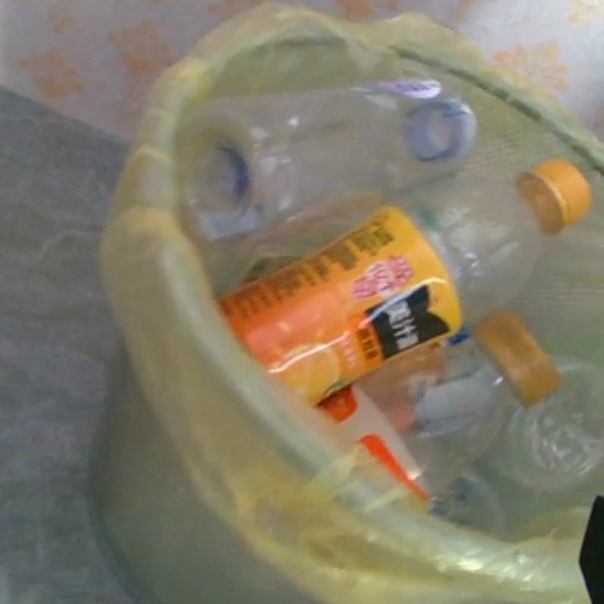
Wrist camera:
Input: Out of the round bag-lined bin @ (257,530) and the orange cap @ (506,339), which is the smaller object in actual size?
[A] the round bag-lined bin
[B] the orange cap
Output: B
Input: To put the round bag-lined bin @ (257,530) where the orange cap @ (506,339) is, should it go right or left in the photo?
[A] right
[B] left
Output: A
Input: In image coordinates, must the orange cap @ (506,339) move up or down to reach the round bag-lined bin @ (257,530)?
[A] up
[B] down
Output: B
